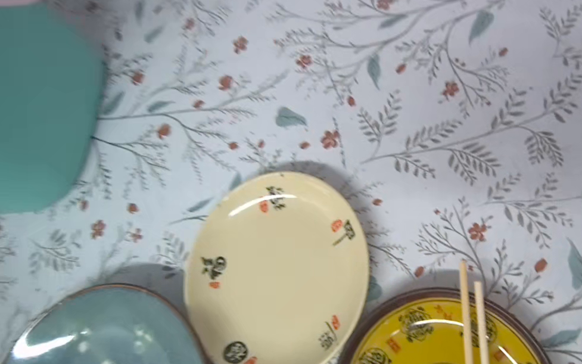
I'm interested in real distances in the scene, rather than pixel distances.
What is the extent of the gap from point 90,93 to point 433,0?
1.148 feet

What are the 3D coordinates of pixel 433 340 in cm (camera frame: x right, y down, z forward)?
(10.1, 10.4, 26.2)

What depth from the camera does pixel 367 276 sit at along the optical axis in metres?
0.28

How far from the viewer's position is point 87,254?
0.41m

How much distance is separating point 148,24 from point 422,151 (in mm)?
337

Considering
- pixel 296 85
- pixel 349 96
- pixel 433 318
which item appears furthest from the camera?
pixel 296 85

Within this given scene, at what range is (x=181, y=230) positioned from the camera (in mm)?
382

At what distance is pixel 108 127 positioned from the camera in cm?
45.8

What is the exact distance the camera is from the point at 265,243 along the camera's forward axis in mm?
340

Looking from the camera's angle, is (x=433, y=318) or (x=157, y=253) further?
(x=157, y=253)

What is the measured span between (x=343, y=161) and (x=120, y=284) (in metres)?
0.20

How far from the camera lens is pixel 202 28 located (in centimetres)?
45.1

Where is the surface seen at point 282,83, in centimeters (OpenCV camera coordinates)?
(-0.4, -8.6, 39.0)

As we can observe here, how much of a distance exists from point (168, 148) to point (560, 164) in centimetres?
34.9

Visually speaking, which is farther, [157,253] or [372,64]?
[157,253]

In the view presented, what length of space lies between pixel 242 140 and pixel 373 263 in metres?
0.17

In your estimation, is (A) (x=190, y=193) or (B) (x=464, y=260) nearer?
(B) (x=464, y=260)

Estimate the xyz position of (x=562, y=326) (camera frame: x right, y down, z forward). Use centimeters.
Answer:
(18.2, 9.0, 23.4)

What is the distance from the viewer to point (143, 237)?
0.40 meters

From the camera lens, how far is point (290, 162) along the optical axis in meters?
0.36

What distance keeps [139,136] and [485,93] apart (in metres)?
0.33

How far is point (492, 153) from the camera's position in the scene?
11.35 inches

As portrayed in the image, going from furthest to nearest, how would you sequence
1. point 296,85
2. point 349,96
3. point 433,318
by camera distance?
point 296,85 > point 349,96 > point 433,318
